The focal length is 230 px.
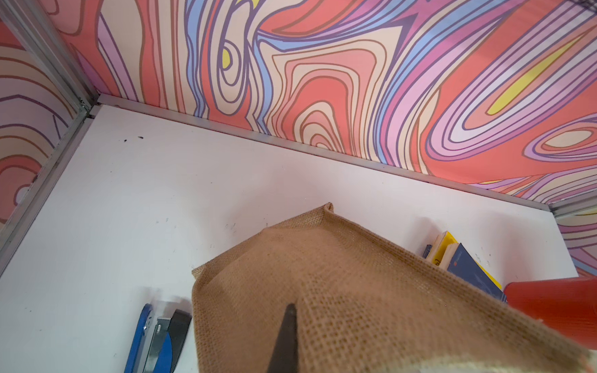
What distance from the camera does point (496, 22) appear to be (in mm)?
310

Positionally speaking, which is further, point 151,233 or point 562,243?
point 562,243

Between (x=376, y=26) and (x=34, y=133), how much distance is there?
564 mm

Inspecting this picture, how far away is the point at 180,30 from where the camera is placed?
13.47 inches

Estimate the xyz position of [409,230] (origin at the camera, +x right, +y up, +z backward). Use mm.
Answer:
(237, -88, -488)

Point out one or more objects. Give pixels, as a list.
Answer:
- bag (321, 289)

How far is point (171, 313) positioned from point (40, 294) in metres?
0.165

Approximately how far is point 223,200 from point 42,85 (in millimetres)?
340

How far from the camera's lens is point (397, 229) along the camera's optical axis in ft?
1.575

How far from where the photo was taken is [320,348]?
0.243ft

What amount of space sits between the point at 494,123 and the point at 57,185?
775 millimetres

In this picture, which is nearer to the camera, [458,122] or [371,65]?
[371,65]

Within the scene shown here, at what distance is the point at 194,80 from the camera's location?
1.348 feet

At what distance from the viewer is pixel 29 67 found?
0.349m

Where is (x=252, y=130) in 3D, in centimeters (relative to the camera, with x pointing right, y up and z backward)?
(-10.2, 11.6, -50.7)

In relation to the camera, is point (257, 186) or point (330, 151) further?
point (330, 151)

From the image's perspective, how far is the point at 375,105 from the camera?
437 mm

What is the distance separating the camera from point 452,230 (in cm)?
51.8
